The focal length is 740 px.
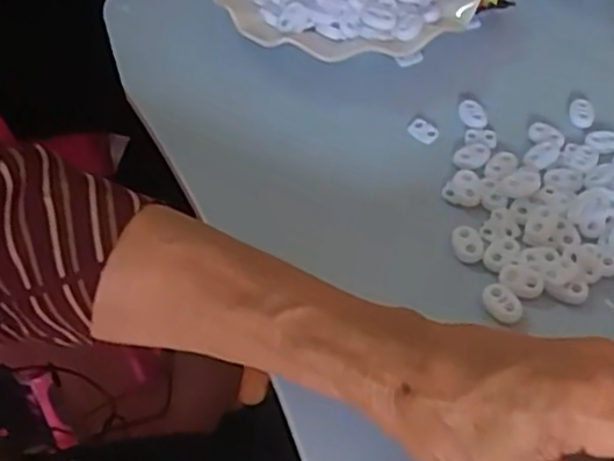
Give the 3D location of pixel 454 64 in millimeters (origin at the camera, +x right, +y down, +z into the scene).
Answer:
(96, -109, 477)

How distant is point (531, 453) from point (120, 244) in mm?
188

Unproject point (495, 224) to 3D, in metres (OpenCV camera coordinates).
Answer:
(0.099, -0.003, 0.383)

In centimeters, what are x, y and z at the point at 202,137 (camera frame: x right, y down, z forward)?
(-5.9, -5.4, 44.3)

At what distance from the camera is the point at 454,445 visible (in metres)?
0.254

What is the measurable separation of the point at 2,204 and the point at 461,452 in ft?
0.717

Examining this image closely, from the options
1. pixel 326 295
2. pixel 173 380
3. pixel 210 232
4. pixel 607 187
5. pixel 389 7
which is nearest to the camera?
pixel 326 295

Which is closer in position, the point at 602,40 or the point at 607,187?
the point at 607,187

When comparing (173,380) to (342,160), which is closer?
(342,160)

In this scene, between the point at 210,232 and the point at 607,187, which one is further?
the point at 607,187

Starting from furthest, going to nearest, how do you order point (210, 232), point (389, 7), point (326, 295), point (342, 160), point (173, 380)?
point (173, 380)
point (389, 7)
point (342, 160)
point (210, 232)
point (326, 295)

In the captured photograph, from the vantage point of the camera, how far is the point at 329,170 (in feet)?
1.396

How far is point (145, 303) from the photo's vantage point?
1.076ft

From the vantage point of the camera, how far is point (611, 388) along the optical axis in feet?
0.764

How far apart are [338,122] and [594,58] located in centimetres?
18.4

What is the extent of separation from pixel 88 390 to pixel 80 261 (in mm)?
717

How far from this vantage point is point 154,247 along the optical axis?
1.076ft

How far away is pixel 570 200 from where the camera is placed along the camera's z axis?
38.4 centimetres

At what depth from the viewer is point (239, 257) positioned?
1.081ft

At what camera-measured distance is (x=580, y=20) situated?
499 mm

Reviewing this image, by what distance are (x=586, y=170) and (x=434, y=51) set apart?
0.142 meters

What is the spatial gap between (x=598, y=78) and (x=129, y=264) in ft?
1.043

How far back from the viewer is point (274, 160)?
0.432 meters
